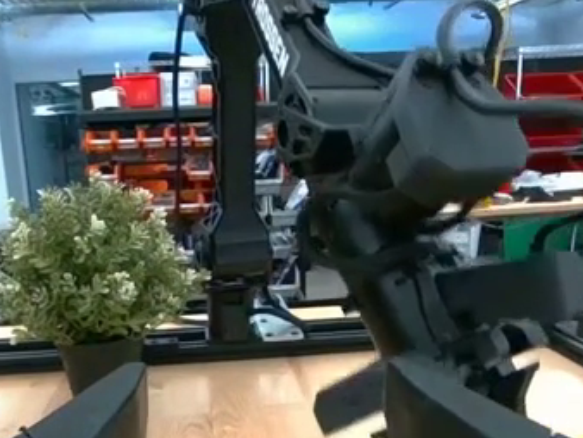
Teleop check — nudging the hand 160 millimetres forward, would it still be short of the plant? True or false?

true

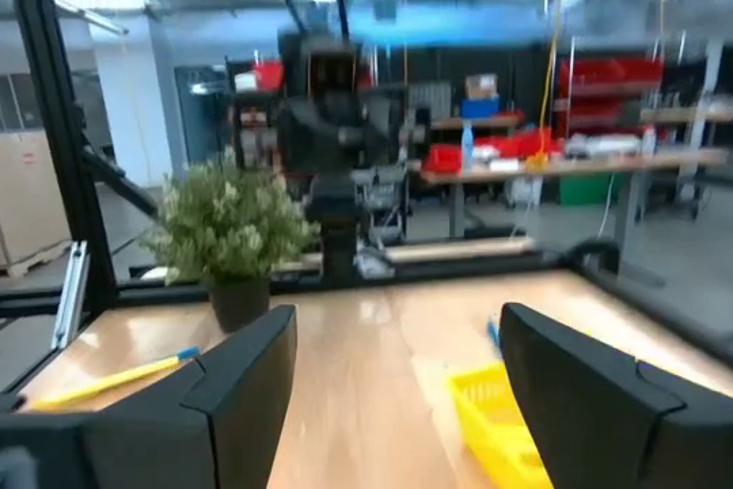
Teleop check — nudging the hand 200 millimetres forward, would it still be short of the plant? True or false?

true

